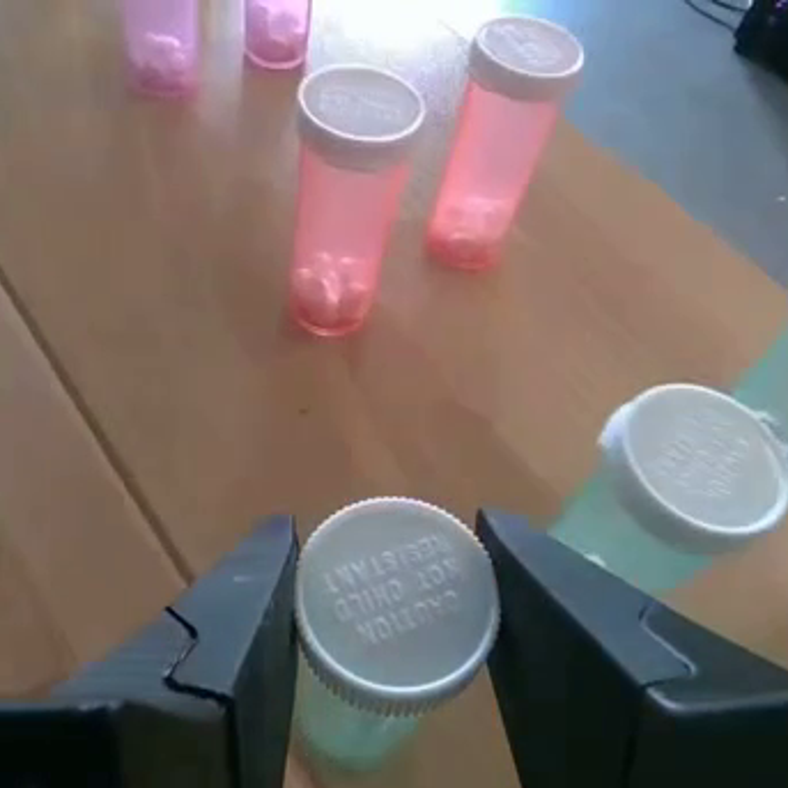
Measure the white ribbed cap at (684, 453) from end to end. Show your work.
Real size ≈ 2.5 cm
Edges: (638, 396), (750, 536)
Size in the image = sqrt((750 - 638)^2 + (536 - 396)^2) = 179 px
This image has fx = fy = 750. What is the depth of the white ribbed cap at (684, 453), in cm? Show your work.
Depth = focal length * real size / size in the image = 750 * 2.5 / 179 = 10.5 cm
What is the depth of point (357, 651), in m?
0.088
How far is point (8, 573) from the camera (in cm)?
29.7
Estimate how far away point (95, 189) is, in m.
0.215
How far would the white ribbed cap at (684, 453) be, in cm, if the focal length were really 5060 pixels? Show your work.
Depth = focal length * real size / size in the image = 5060 * 2.5 / 179 = 70.7 cm
